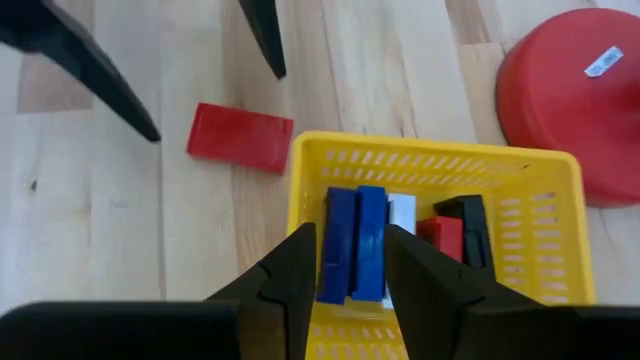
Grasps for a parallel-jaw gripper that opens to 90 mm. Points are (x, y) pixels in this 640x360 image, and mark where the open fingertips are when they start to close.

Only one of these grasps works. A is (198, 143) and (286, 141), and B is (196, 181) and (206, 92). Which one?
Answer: B

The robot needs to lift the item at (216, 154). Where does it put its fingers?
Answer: [[233, 184], [252, 103]]

